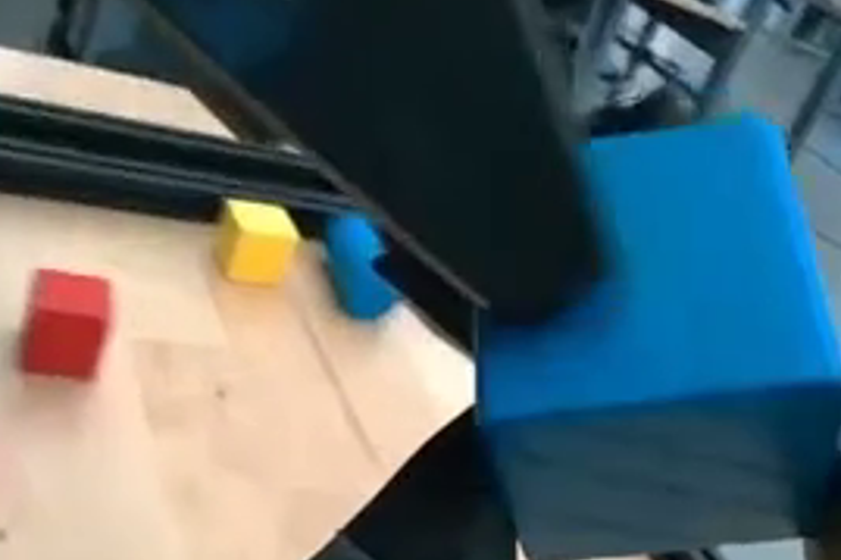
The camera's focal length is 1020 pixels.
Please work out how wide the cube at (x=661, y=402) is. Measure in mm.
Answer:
30 mm
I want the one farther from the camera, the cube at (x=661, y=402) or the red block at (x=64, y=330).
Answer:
the red block
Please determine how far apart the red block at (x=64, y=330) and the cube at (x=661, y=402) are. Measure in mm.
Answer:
361 mm
